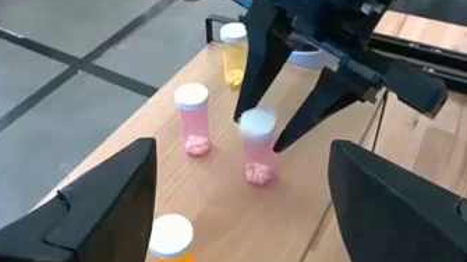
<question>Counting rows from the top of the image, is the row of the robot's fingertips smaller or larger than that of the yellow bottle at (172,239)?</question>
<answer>Smaller</answer>
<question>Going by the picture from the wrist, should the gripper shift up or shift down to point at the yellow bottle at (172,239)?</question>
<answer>Down</answer>
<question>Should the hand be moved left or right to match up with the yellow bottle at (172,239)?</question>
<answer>Left</answer>
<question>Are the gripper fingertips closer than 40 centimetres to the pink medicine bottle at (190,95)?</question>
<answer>Yes</answer>
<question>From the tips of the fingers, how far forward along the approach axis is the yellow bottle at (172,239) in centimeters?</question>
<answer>11.3 centimetres</answer>
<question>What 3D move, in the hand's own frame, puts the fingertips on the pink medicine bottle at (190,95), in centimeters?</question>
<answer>Left: 2.7 centimetres; down: 7.4 centimetres; forward: 23.1 centimetres</answer>
